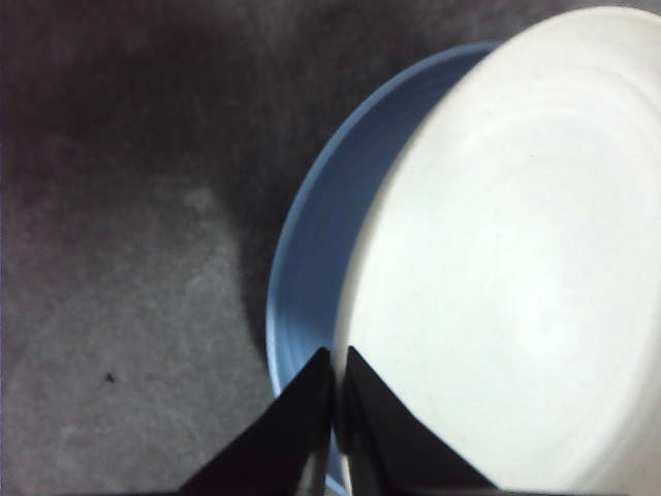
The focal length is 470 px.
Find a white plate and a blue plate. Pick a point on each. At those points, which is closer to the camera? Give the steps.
White plate: at (501, 297), depth ≈ 14.4 cm
Blue plate: at (347, 173), depth ≈ 17.2 cm
Depths: 14.4 < 17.2
Answer: white plate
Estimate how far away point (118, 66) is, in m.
0.15
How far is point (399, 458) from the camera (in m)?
0.07
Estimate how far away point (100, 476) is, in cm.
16.9
